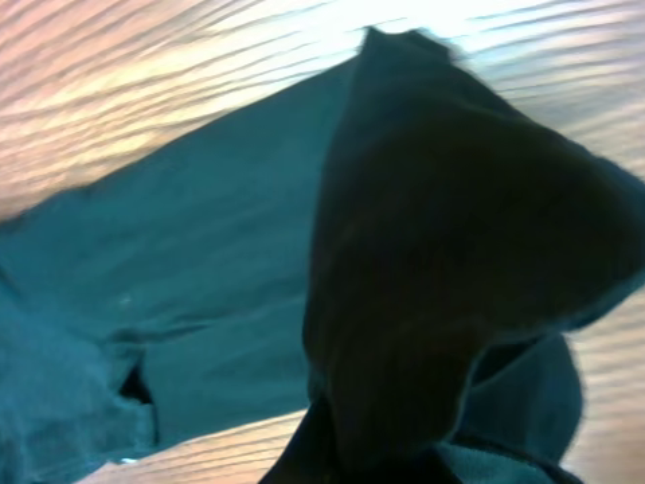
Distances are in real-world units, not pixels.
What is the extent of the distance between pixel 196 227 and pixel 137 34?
0.311 ft

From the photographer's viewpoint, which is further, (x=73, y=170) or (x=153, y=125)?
(x=73, y=170)

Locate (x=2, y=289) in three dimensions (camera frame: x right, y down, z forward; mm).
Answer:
(-179, 27, 260)

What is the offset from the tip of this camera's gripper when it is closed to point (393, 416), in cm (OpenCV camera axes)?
(0.4, -0.6, -2.3)

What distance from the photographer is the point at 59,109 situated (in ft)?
0.77

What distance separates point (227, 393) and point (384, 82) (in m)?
0.20

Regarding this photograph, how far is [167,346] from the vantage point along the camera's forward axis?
0.26m

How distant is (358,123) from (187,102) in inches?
3.41

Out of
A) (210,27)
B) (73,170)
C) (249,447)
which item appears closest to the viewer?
(210,27)

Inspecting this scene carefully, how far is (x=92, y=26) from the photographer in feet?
0.70

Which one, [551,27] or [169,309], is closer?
[551,27]

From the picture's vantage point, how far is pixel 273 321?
240 mm

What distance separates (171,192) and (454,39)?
0.506 ft

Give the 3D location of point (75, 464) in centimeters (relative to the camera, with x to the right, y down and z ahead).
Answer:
(-16.5, 14.9, 30.6)

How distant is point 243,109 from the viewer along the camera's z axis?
0.21 m

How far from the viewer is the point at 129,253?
242mm

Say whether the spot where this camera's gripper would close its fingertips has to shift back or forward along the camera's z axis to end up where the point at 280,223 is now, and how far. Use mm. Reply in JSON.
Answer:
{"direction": "forward", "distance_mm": 125}

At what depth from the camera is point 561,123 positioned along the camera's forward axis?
0.17 metres

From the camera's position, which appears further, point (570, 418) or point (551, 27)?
point (570, 418)

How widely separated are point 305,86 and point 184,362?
173mm

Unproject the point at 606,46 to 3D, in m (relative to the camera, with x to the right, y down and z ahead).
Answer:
(0.112, -0.078, 0.162)

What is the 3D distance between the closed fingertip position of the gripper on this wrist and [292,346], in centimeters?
15.3

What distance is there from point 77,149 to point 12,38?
5.9 cm

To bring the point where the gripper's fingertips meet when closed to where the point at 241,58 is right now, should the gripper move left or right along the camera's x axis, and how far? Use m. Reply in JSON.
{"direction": "left", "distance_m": 0.045}

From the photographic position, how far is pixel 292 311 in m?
0.23

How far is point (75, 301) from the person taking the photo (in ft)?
0.83

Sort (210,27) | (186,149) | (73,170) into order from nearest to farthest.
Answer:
(210,27), (186,149), (73,170)
